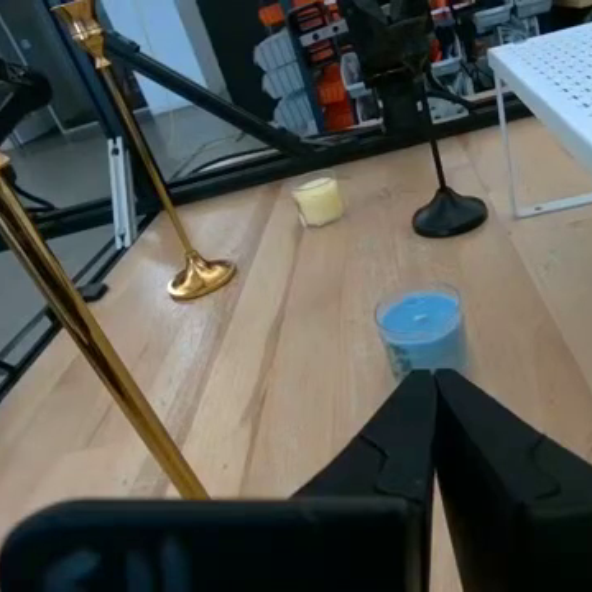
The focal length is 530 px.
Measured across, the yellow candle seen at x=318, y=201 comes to four centimetres.
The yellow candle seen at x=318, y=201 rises four centimetres from the table.
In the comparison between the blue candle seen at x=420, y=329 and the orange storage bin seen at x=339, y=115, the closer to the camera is the blue candle.
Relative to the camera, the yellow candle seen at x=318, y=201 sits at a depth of fifty-five centimetres.
